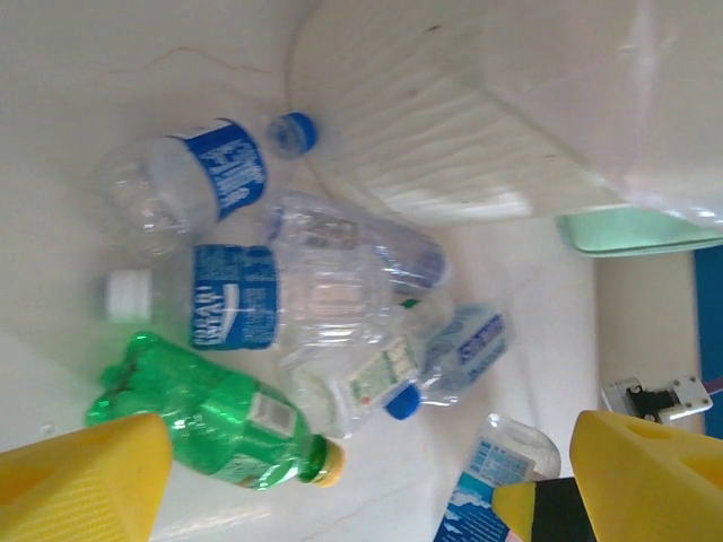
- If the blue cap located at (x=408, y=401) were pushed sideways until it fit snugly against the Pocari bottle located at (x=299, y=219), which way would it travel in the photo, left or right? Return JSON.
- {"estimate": "left"}
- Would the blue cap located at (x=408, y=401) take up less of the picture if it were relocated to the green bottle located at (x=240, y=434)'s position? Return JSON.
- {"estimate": "no"}
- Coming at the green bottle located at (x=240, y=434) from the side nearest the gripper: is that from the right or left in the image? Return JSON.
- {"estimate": "right"}
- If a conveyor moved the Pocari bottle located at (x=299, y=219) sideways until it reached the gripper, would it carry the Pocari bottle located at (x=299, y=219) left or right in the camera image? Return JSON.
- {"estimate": "right"}
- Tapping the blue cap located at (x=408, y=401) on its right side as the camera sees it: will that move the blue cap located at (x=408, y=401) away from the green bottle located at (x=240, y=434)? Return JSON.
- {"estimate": "no"}
